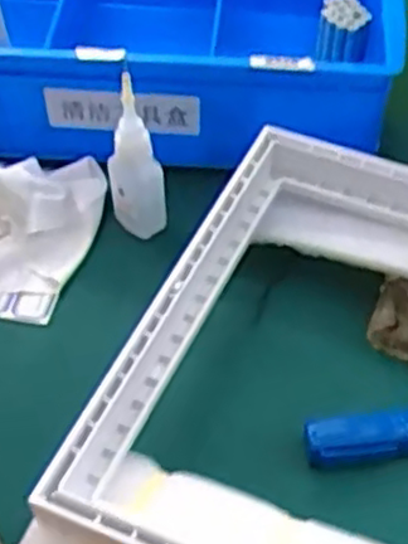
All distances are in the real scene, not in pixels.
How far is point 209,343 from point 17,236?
0.517 feet

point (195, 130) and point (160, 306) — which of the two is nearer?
point (160, 306)

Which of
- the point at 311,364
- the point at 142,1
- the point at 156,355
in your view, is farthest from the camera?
the point at 142,1

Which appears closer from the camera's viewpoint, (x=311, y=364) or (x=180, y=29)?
(x=311, y=364)

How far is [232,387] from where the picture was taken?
46.7cm

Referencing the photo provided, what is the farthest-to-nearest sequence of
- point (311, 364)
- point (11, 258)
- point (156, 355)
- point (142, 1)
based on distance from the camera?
point (142, 1), point (11, 258), point (311, 364), point (156, 355)

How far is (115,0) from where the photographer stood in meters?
0.73

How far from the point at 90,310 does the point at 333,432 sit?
170 mm

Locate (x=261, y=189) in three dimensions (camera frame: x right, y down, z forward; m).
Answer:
(0.035, -0.049, 0.519)

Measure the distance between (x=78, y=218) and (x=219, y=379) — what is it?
0.517ft

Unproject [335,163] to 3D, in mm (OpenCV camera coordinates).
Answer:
(78, -64, 508)

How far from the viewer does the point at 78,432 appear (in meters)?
0.39

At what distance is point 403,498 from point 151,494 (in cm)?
14.4

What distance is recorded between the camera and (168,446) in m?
0.42

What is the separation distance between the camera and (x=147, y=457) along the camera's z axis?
41.6cm

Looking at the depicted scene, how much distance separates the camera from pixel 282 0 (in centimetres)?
72.1

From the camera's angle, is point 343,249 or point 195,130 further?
point 195,130

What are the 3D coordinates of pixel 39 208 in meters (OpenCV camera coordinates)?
(-0.103, -0.039, 0.542)

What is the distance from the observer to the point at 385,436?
441 mm

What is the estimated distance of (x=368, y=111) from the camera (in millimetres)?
556

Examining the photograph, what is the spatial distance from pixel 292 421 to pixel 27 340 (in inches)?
6.78

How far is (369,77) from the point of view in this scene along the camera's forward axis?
20.84 inches

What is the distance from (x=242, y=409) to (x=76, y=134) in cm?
23.9
